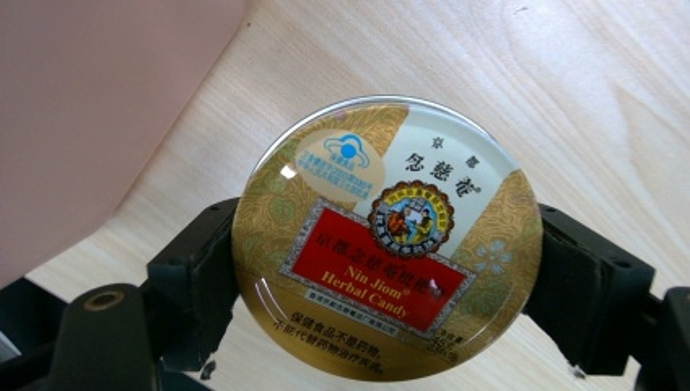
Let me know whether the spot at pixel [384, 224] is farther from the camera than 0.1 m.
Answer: no
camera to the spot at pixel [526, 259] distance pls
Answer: Depth: 0.069 m.
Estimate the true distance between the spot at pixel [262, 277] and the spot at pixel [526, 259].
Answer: Around 0.053 m.
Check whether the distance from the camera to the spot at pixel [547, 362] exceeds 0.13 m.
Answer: yes
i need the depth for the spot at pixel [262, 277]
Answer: Depth: 0.072 m.
